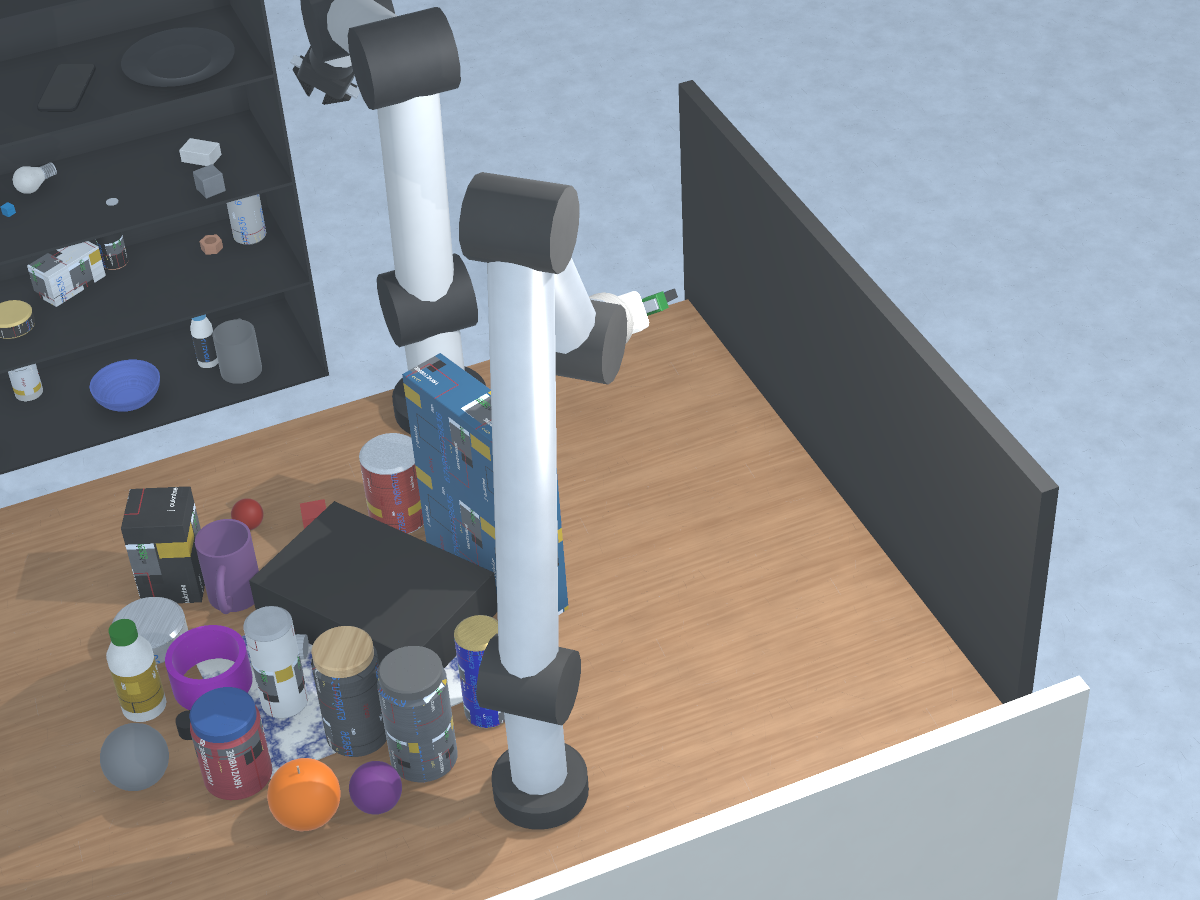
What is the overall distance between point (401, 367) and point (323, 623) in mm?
1958

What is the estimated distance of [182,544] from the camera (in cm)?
244.8

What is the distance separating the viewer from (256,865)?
2.216 m

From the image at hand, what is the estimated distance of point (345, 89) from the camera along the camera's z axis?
285.0cm

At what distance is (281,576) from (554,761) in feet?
1.452

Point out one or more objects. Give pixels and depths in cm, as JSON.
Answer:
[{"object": "box", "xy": [163, 543], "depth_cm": 244.7}, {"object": "mug", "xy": [227, 564], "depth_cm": 244.7}]

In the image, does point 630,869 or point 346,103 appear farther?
point 346,103

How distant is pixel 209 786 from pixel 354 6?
96.3 cm

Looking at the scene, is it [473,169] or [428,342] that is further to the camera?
[473,169]

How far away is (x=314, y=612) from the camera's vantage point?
2400 millimetres

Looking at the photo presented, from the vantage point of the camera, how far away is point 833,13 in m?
5.302

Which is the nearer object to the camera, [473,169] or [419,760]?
[419,760]

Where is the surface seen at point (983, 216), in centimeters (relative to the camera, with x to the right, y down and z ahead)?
(84.3, -51.3, 462.0)

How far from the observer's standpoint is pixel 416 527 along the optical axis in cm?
258.1

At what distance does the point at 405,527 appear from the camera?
257.1 cm

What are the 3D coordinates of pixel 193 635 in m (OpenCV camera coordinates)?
(-0.465, 0.212, 2.407)

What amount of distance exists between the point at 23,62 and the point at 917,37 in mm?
2276

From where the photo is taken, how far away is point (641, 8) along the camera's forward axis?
5.368 metres
